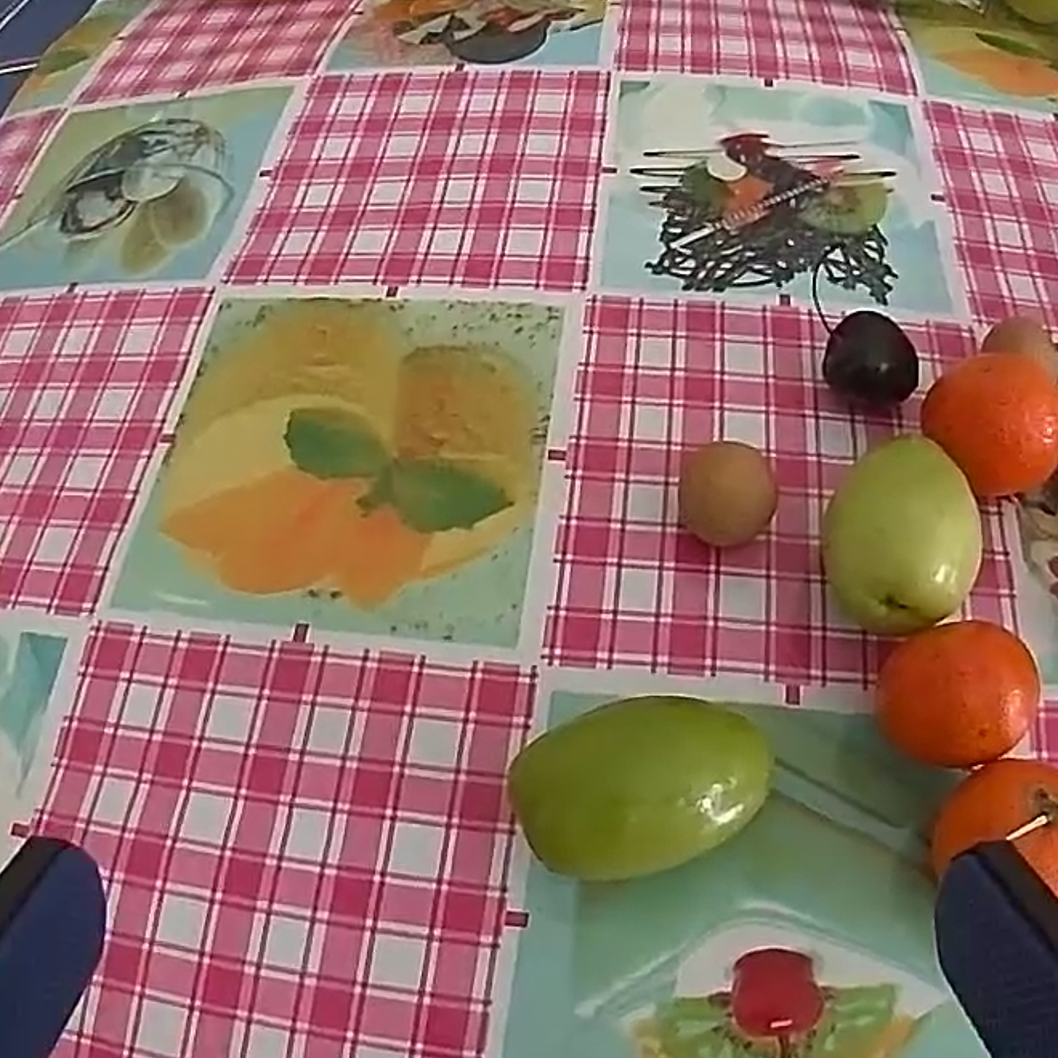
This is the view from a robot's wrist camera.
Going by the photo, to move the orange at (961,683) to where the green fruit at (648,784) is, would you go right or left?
Left
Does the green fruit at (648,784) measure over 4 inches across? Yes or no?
No
